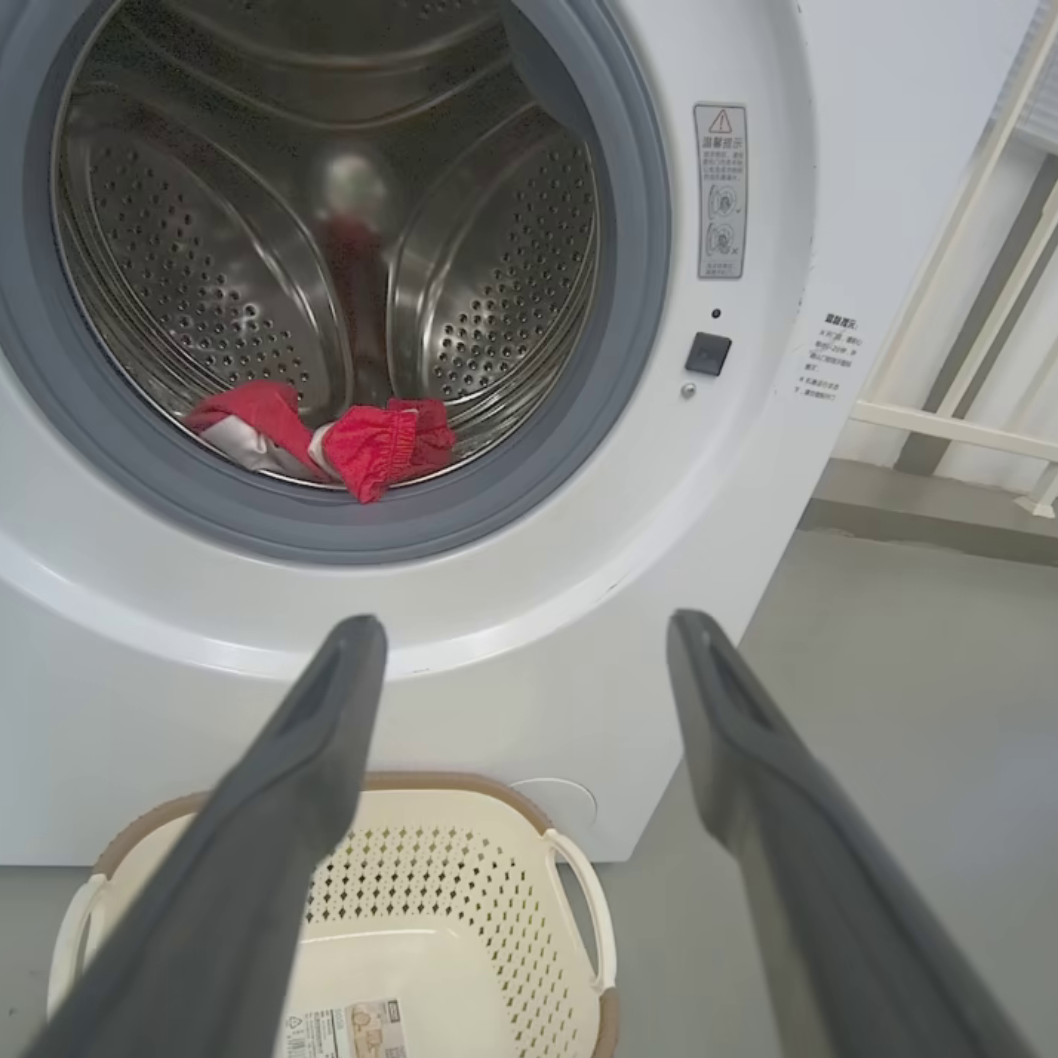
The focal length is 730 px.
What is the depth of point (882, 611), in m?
1.100
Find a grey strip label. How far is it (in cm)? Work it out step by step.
Position in the image: (719, 190)
Edge pixels: (720, 104), (720, 279)
Span in pixels = 279 - 104 = 175 px
Real span ≈ 8.0 cm
Distance = focal length * real span / span in pixels = 730 * 8.0 / 175 = 33.4 cm
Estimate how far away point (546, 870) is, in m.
0.481
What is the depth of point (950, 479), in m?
1.485
